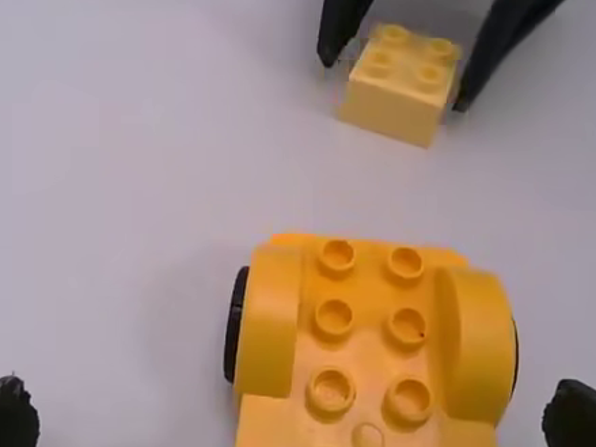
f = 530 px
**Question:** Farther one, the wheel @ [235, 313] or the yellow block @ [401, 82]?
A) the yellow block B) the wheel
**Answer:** A

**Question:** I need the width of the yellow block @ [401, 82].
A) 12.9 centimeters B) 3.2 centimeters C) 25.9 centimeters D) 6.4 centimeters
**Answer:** B

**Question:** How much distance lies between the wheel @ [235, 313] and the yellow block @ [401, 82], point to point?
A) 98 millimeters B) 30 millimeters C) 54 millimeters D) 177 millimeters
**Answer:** A

